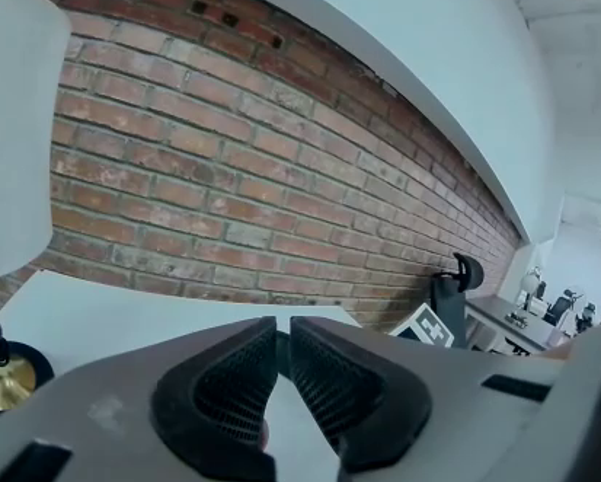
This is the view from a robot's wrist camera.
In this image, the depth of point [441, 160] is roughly 0.788 metres.
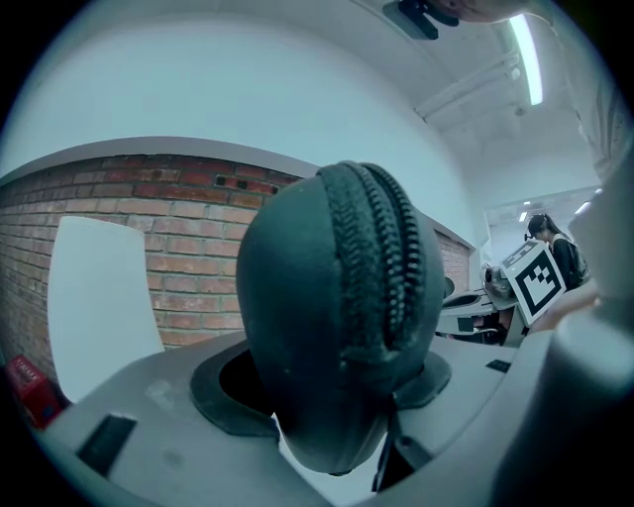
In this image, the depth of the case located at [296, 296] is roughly 0.066 metres.
